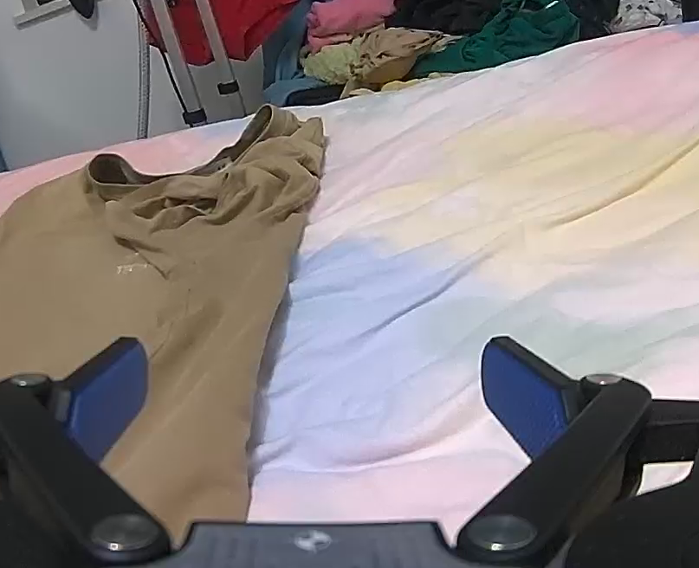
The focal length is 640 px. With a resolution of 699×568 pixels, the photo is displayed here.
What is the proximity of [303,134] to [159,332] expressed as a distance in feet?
0.986

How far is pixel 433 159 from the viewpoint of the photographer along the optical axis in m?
0.600

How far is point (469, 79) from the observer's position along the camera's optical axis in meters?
0.730

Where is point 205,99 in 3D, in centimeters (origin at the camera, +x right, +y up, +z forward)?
(-34.4, 43.9, 146.9)

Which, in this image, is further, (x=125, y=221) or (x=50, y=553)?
(x=125, y=221)

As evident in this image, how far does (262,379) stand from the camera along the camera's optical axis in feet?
1.282

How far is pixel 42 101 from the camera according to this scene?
1888mm

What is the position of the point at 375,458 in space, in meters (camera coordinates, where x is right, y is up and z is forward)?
(0.014, -0.091, 0.328)

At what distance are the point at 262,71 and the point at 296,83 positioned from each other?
5.02 inches

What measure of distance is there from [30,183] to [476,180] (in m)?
0.574

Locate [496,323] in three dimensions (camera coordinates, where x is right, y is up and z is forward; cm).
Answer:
(9.1, -2.5, 39.1)

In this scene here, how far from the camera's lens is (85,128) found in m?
1.926

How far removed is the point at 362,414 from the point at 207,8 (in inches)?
50.52

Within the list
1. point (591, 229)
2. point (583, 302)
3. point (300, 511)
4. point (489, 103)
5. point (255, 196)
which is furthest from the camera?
point (489, 103)

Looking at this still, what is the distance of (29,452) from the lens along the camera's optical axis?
0.233 feet

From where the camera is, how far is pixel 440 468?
31.0 cm

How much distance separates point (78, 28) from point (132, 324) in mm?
1685

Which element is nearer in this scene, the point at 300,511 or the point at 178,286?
the point at 300,511

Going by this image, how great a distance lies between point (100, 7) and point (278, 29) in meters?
0.630

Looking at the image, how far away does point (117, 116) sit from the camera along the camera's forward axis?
1901 millimetres

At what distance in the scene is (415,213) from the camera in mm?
524

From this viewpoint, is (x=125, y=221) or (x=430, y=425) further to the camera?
(x=125, y=221)

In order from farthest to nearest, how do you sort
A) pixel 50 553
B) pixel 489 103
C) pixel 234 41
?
pixel 234 41
pixel 489 103
pixel 50 553
